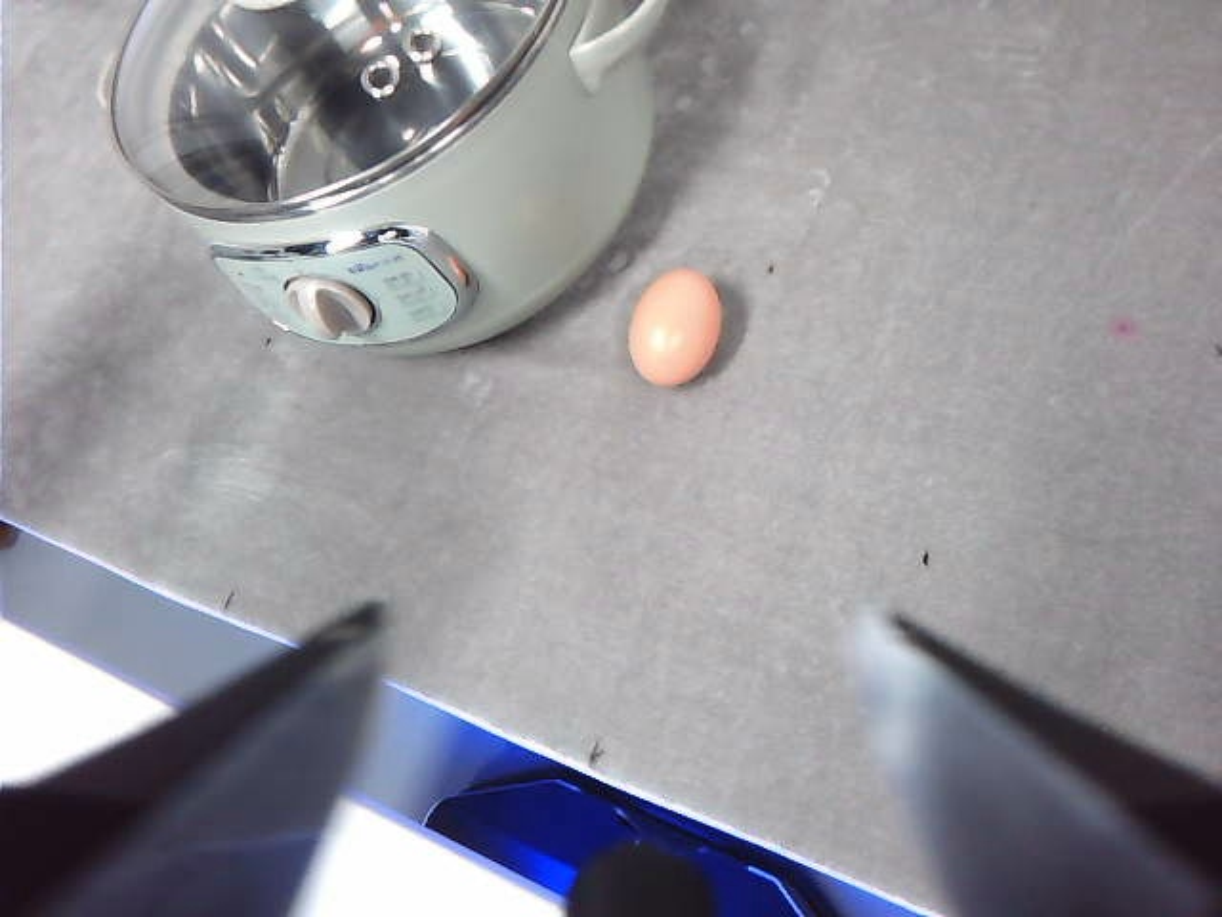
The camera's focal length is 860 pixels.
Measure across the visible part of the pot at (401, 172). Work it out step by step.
True size ≈ 23.1 cm
Edge pixels: (142, 176), (640, 176)
Apparent size = 640 - 142 = 498 px
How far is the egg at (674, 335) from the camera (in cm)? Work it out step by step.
True size ≈ 5.5 cm
Edge pixels: (674, 270), (674, 384)
Apparent size = 384 - 270 = 114 px
Depth = focal length × true size / apparent size = 860 × 5.5 / 114 = 41.5 cm
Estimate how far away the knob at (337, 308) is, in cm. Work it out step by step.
True size ≈ 3.6 cm
Edge pixels: (293, 308), (373, 308)
Apparent size = 373 - 293 = 80 px
Depth = focal length × true size / apparent size = 860 × 3.6 / 80 = 38.7 cm
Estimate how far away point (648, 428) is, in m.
0.420
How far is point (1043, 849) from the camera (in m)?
0.085
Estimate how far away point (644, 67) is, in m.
0.433
